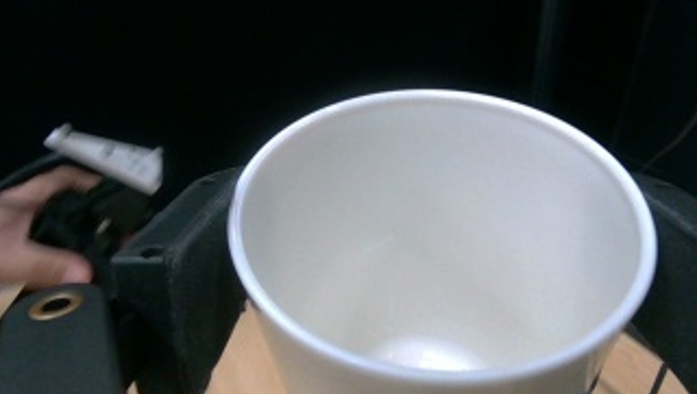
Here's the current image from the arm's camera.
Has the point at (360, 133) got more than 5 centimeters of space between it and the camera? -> Yes
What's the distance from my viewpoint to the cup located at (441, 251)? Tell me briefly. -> Somewhere near 13.2 centimeters.
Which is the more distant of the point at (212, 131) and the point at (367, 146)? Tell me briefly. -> I'd go with the point at (212, 131).
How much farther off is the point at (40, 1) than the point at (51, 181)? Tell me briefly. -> Just about 31.8 centimeters.
